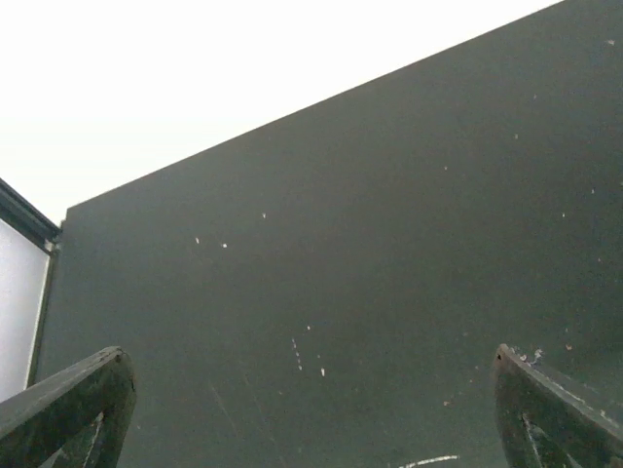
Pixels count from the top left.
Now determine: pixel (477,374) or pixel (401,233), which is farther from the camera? pixel (401,233)
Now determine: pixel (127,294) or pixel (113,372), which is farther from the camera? pixel (127,294)
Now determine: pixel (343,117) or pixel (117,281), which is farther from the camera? pixel (343,117)
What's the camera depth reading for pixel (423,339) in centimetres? about 31.8 centimeters
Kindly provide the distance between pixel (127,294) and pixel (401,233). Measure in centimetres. about 31.3 centimeters
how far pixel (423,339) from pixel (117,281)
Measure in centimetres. about 35.2 centimeters
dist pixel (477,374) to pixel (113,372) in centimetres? about 27.7 centimeters
